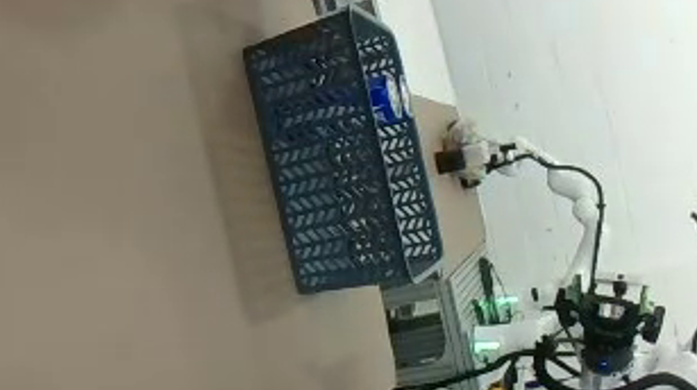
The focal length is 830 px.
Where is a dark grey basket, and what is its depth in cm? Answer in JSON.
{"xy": [350, 184], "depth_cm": 81.3}
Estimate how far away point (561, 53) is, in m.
4.29
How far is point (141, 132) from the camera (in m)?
0.63
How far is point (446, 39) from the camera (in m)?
4.53
